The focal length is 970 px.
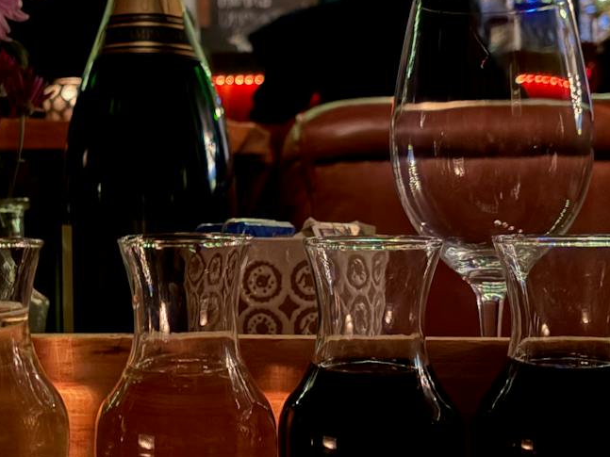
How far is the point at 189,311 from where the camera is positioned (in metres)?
0.47

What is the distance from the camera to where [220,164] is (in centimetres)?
102

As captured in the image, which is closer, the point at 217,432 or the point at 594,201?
the point at 217,432

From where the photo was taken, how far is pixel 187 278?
46cm

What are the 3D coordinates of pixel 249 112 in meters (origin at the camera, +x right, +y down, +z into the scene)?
(-0.15, -0.31, 2.63)

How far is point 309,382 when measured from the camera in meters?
0.48

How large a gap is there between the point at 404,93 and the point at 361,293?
0.18 m

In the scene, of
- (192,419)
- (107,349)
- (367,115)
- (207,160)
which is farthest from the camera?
(367,115)

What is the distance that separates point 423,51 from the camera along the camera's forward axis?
617mm

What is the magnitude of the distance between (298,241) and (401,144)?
0.11 metres

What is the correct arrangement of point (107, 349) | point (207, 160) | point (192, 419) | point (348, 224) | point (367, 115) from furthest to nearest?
point (367, 115) → point (207, 160) → point (348, 224) → point (107, 349) → point (192, 419)

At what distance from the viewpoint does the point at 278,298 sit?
727 millimetres

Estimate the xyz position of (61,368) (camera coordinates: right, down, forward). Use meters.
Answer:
(-0.14, 0.08, 0.54)

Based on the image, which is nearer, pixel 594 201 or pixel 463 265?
pixel 463 265

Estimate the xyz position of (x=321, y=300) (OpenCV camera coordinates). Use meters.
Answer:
(0.01, 0.04, 0.49)

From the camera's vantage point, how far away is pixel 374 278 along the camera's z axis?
1.55 feet

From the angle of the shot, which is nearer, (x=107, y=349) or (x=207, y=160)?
(x=107, y=349)

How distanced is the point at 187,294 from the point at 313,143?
92 centimetres

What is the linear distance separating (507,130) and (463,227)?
0.06 m

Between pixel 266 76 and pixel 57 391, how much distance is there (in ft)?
6.00

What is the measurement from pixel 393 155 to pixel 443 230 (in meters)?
0.06

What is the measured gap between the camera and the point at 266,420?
470mm

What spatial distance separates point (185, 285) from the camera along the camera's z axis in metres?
0.46
